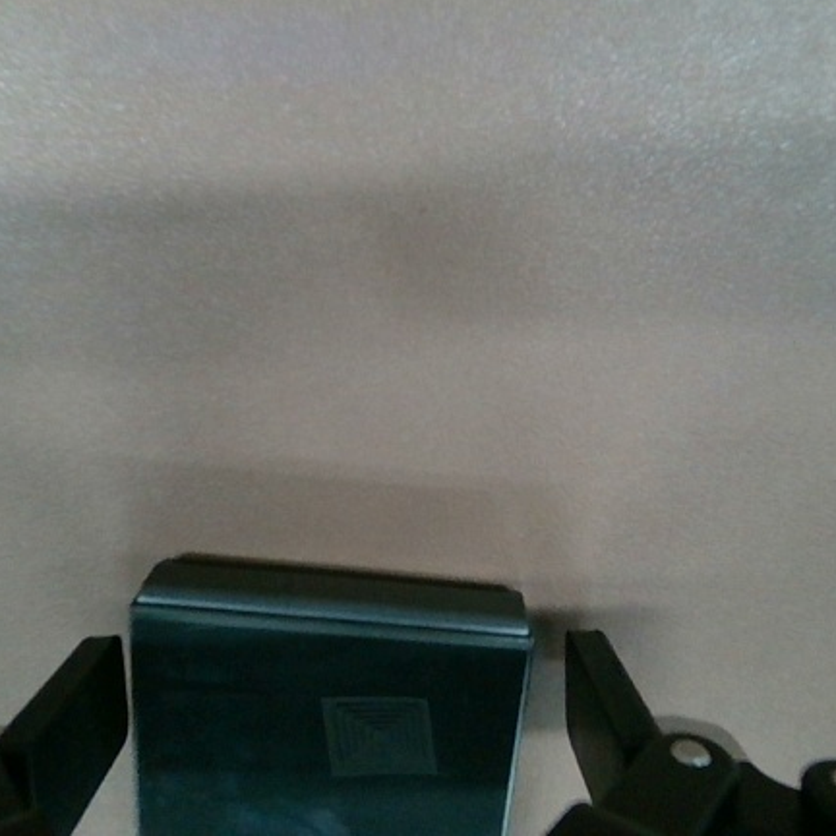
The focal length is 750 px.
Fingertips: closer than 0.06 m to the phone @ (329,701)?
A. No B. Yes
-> B
